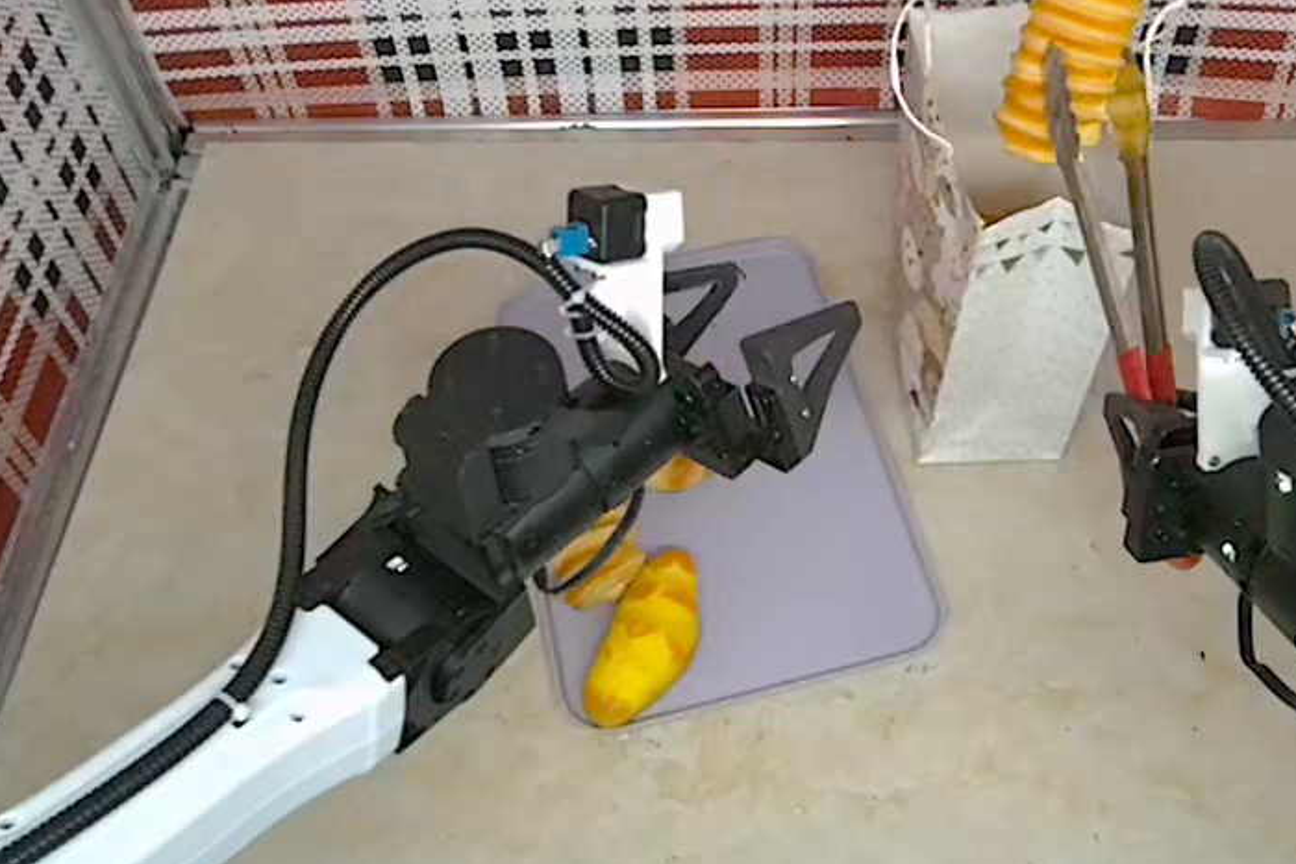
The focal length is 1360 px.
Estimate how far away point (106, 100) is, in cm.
118.4
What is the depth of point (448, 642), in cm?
55.4
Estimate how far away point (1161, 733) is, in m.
0.885
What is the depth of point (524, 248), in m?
0.629
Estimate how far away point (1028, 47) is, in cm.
81.6
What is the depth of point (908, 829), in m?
0.849
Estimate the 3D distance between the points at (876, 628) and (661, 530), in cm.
16.6
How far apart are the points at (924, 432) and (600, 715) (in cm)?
30.3
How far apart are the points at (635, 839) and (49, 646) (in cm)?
43.3
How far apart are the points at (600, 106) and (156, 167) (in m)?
0.414
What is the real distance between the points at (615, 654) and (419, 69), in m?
0.599
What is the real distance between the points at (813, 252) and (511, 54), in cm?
34.1
